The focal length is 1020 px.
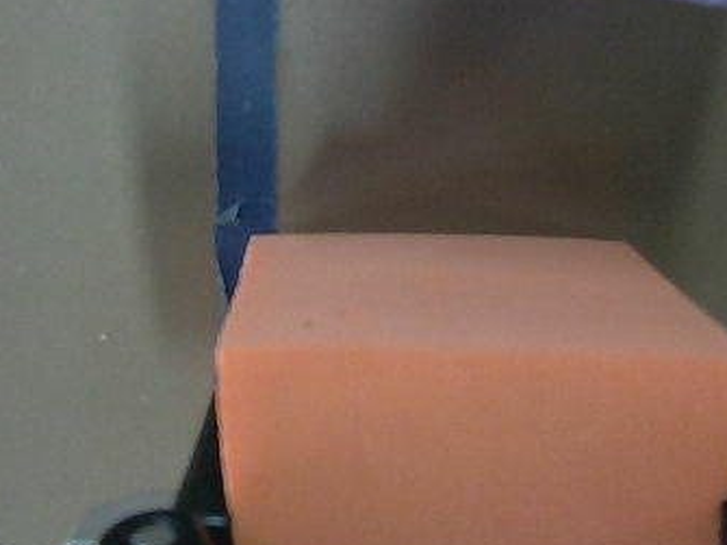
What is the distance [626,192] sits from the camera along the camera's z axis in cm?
16.7

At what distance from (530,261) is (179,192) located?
0.060 metres

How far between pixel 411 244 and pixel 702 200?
5.0 cm

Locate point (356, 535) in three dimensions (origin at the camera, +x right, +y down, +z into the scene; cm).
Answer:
(-0.1, 2.9, 11.6)

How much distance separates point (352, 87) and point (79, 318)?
62 mm

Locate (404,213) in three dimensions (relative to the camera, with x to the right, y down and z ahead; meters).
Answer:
(0.007, -0.010, 0.169)

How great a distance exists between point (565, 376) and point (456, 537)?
23mm

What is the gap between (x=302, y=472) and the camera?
4.47 inches

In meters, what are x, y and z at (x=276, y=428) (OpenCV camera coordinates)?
(-0.009, 0.017, 0.112)

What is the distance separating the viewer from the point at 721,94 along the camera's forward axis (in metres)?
0.161

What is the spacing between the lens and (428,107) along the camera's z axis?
16.2 centimetres

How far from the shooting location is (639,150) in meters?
0.164

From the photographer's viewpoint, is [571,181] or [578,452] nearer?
[578,452]

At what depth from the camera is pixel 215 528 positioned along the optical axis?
0.388 feet

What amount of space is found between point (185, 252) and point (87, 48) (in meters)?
0.037

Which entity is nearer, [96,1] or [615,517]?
[615,517]

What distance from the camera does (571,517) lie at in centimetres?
11.5

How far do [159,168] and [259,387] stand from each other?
6.8 centimetres

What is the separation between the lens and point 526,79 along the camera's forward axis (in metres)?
0.161

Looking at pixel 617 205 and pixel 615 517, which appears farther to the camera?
pixel 617 205

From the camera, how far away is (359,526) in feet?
0.380
